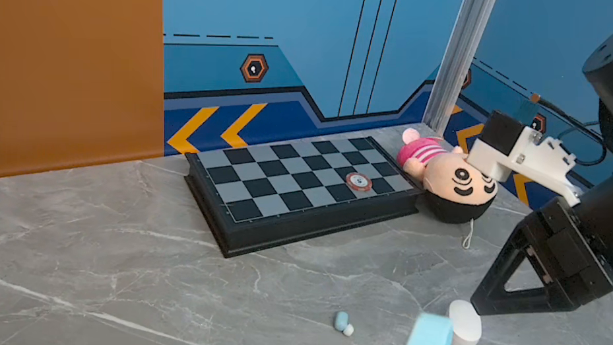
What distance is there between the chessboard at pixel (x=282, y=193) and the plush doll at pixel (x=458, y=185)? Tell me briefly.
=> approx 25.8 centimeters
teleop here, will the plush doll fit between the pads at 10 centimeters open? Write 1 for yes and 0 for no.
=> 1
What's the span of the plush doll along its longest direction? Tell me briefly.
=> Maybe 18.0 centimeters.
